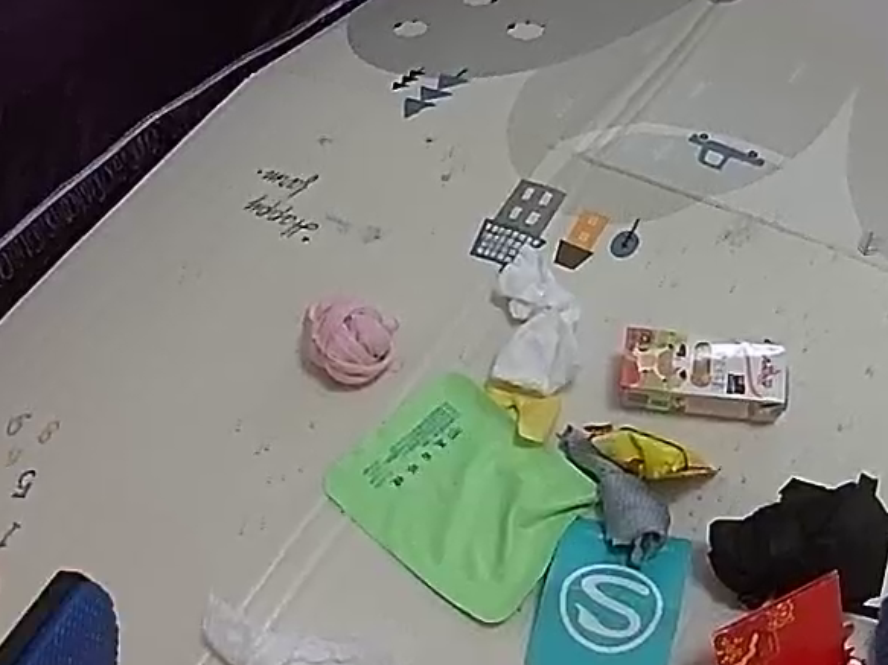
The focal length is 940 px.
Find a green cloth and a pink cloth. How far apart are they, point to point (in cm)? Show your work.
Green cloth: pixel (468, 502), depth ≈ 64.7 cm
Pink cloth: pixel (349, 338), depth ≈ 68.4 cm
Offset across the image ≈ 14.4 cm
Depth offset = 68.4 − 64.7 = 3.7 cm
Straight-line distance = √(offset across the image² + depth offset²) = √(14.4² + 3.7²) = 14.9 cm
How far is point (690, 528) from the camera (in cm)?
62.8
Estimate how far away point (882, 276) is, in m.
0.76
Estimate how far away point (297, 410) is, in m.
0.70
